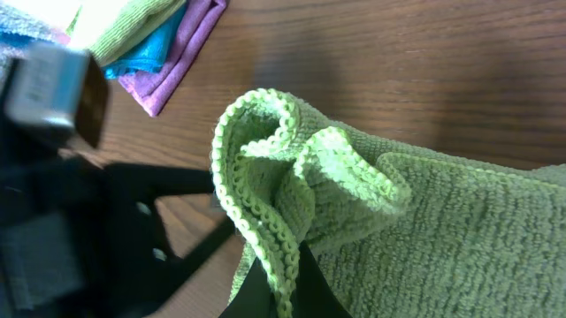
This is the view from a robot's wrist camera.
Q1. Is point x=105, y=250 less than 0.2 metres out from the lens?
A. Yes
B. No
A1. A

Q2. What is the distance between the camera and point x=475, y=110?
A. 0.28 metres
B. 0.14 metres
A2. B

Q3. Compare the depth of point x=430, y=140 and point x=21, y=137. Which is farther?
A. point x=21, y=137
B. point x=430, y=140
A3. B

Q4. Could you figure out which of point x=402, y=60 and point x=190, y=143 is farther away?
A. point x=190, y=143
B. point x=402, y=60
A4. A

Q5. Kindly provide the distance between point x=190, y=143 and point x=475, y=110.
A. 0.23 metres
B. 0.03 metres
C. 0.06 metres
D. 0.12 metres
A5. A

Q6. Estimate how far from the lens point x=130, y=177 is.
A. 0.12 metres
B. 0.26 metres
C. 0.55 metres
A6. A

